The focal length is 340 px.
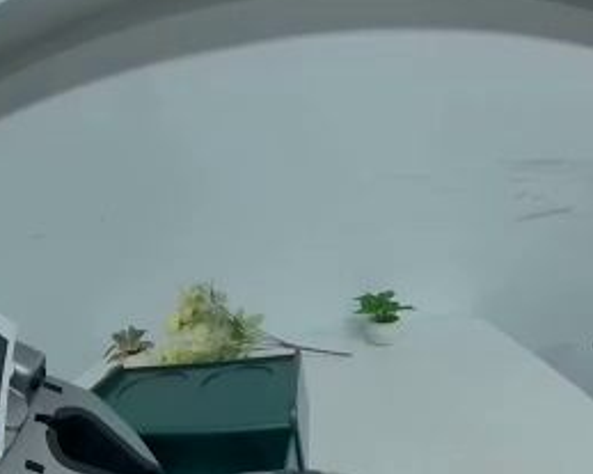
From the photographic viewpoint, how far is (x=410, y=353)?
512 millimetres

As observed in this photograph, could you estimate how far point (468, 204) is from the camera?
0.63 meters

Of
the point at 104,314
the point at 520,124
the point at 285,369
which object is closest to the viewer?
the point at 285,369

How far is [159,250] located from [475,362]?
1.961 ft

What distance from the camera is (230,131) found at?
641mm

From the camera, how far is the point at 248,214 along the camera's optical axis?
64.8 cm

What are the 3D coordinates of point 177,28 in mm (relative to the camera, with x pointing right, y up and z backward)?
(-229, 412, -633)

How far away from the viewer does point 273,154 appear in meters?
0.64

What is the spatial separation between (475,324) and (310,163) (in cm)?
43.1

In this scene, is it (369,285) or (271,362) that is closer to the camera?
(271,362)

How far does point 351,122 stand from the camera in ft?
2.06

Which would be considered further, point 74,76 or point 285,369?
point 74,76

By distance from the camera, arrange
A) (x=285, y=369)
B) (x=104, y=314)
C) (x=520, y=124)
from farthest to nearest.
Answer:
(x=104, y=314)
(x=520, y=124)
(x=285, y=369)

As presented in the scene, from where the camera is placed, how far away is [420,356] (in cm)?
49.8

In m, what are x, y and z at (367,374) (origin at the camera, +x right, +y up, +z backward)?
(0.103, -0.196, -0.463)

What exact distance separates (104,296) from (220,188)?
0.34 meters

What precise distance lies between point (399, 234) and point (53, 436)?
1.960 feet

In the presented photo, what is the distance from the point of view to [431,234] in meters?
0.63

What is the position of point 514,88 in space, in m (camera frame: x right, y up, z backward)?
(0.418, 0.308, -0.606)

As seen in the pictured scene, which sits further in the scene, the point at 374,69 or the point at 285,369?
the point at 374,69

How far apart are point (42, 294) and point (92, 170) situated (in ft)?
1.01

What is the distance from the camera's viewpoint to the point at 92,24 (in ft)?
2.10

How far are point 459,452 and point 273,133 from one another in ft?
1.88
